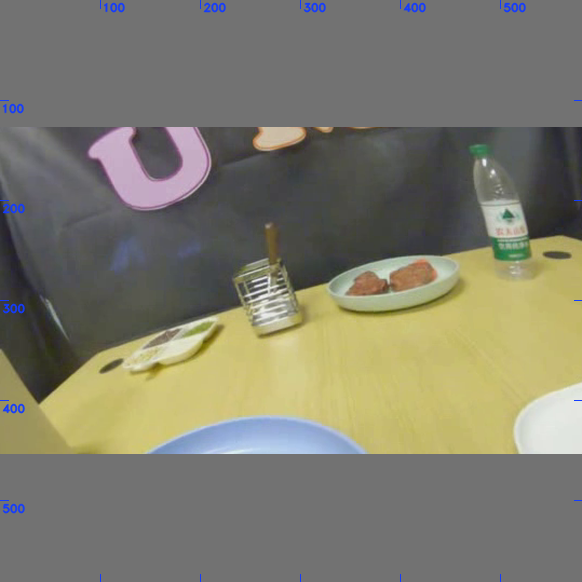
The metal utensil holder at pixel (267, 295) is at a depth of 53.3 centimetres.
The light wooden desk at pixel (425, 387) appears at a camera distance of 28.1 centimetres.
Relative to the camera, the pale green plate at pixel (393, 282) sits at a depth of 54.2 centimetres.
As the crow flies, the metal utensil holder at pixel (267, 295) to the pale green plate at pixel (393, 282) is 19.7 centimetres.
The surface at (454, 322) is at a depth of 39.3 centimetres.
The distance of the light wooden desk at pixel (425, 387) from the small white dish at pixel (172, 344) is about 45.5 centimetres.
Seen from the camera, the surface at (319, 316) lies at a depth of 55.1 centimetres.
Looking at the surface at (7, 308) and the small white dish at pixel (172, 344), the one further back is the surface at (7, 308).
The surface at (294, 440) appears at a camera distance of 22.4 centimetres.
